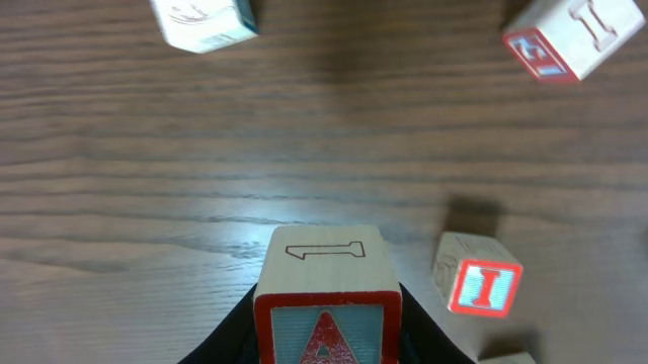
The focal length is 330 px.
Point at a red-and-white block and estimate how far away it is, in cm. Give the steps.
Location: (478, 269)
Edges: (433, 269), (518, 281)
Size in pixels = √((518 - 433)² + (281 - 269)²) = 86 px
Real size ≈ 4.2 cm
Distance from the camera = focal length · real size / size in pixels = 330 · 4.2 / 86 = 16.1 cm
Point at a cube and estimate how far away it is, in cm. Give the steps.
Location: (204, 24)
Edges: (160, 26), (255, 26)
Size in pixels = 255 - 160 = 95 px
Real size ≈ 3.8 cm
Distance from the camera = focal length · real size / size in pixels = 330 · 3.8 / 95 = 13.2 cm
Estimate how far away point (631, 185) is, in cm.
17.2
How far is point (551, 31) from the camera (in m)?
0.13
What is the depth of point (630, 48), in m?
0.15
